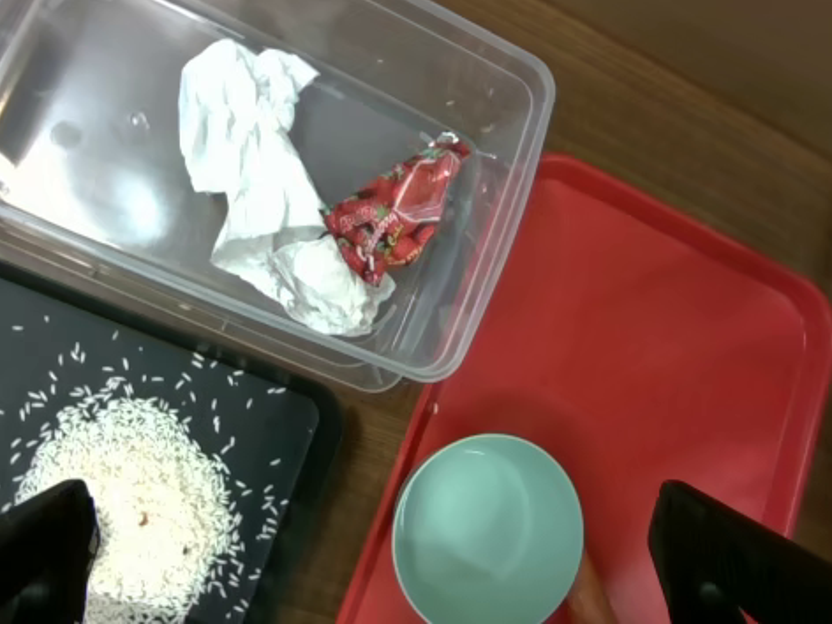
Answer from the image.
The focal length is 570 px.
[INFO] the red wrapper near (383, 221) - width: 1.9 inches
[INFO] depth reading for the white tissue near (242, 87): 13.2 inches
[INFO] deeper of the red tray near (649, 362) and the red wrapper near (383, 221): The red tray
